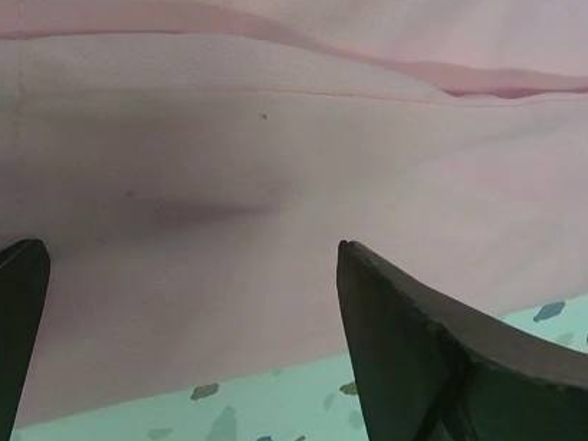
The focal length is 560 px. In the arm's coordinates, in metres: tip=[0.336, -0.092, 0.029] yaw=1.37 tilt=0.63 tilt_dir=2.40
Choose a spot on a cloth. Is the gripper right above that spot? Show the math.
Cloth: at (298, 26)
Spot straight below the gripper: (168, 223)
Error right in the image ≈ 0.040 m
Error up in the image ≈ 0.056 m
Image right, in the arm's axes = (cos(yaw), sin(yaw)) = (cos(1.37), sin(1.37)) = (0.199, 0.980)
Image up, in the arm's axes = (-sin(yaw), cos(yaw)) = (-0.980, 0.199)
Move = error right × image right + error up × image up = 0.040 × (0.199, 0.980) + 0.056 × (-0.980, 0.199) = (-0.047, 0.050) m
New position = tip + move = (0.336, -0.092) + (-0.047, 0.050) = (0.289, -0.042) m
Distance to move = √((-0.047)² + 0.050²) = 0.069 m
Lined up (within 0.02 m)? 0.069 ≥ 0.02, so no
